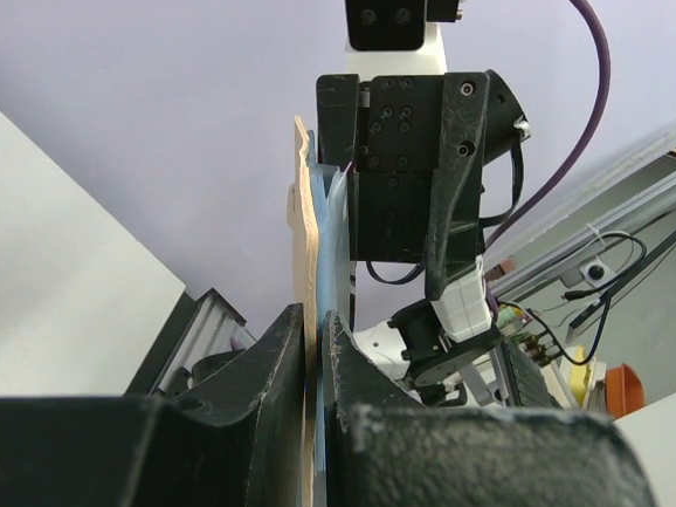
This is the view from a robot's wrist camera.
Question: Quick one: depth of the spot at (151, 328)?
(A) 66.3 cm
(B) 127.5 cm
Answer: (A)

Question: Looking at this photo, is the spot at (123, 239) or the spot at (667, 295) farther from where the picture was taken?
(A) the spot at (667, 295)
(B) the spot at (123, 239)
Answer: (A)

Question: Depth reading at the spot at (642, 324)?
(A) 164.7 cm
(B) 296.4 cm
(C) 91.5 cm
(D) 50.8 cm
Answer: (B)

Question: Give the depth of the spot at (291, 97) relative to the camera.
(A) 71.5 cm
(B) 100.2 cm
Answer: (A)

